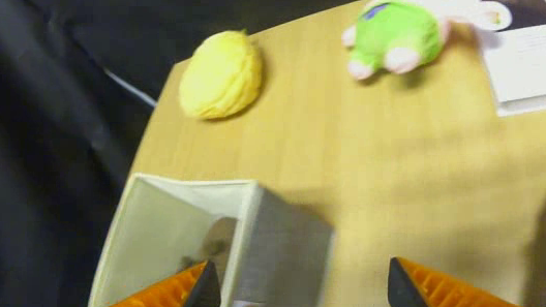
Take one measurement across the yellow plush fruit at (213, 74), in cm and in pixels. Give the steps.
Physical span ~ 14.1 cm
Edge pixels: (182, 74), (262, 74)
Span in pixels = 262 - 182 = 80 px
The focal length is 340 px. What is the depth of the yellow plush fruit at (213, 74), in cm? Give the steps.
Depth = focal length * physical span / span in pixels = 340 * 14.1 / 80 = 59.9 cm
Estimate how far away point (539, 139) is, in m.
0.331
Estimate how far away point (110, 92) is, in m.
1.040
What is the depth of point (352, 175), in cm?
43.4
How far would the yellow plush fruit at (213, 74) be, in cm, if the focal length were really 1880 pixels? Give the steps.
Depth = focal length * physical span / span in pixels = 1880 * 14.1 / 80 = 331.4 cm
